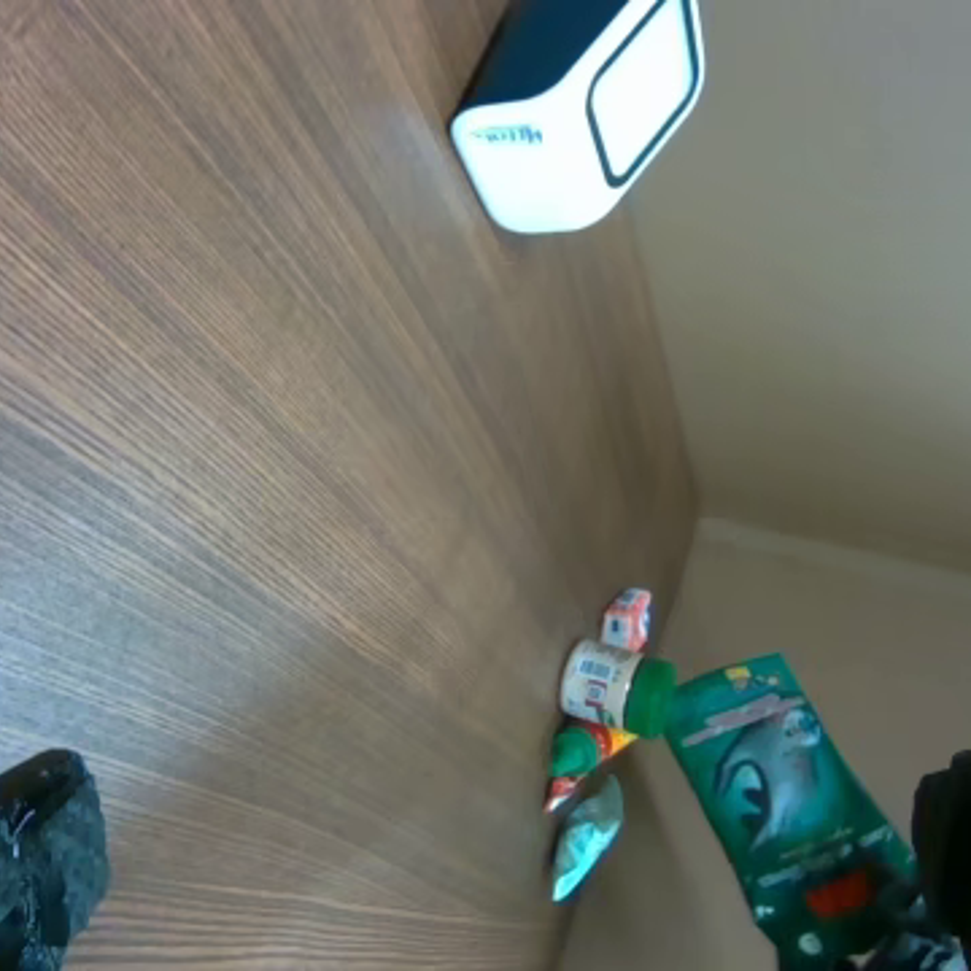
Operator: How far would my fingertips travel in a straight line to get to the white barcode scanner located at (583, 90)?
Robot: 0.373 m
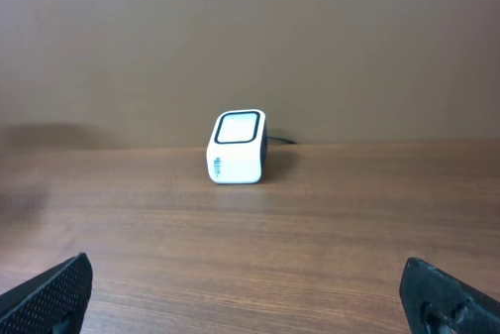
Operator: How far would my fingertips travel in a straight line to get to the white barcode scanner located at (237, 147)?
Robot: 0.422 m
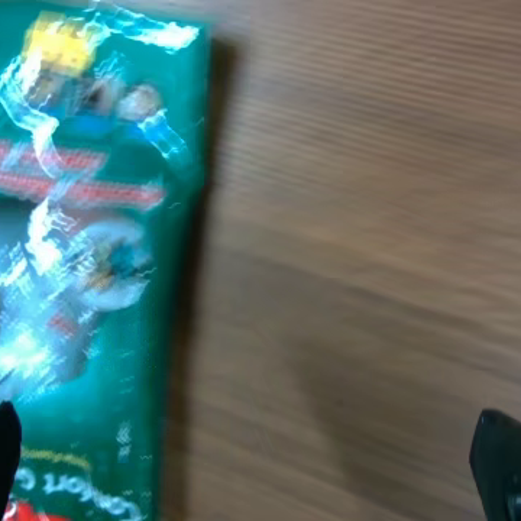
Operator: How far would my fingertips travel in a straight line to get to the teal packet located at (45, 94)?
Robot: 0.127 m
